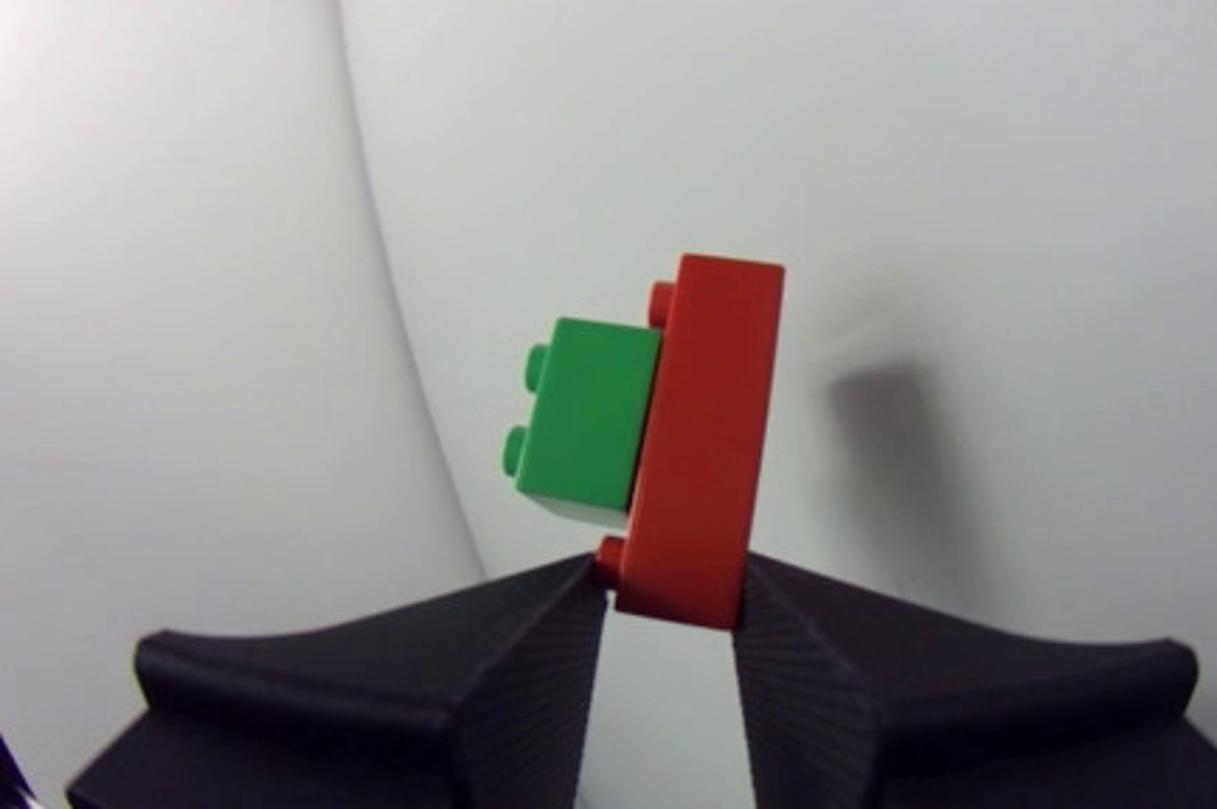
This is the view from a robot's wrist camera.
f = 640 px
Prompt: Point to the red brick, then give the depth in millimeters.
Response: (x=698, y=445), 111 mm

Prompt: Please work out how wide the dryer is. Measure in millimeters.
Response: Not in frame

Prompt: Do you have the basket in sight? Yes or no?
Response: No

